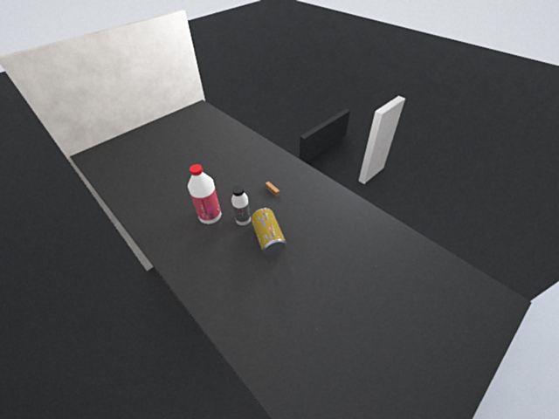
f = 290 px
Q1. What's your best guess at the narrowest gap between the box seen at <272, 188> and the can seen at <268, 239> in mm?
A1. 97mm

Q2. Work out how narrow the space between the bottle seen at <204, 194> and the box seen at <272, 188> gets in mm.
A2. 168mm

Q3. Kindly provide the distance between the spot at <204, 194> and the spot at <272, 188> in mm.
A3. 234mm

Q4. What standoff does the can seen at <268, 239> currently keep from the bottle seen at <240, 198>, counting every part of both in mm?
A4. 16mm

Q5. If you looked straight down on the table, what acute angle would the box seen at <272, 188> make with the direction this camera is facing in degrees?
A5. 38 deg

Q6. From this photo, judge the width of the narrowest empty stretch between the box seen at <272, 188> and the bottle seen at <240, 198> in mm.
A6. 112mm

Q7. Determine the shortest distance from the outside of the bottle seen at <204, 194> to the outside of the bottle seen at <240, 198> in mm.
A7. 49mm

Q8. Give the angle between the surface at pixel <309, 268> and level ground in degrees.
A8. 0 deg

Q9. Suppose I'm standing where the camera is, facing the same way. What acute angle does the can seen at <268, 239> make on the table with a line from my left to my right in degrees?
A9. 71 deg

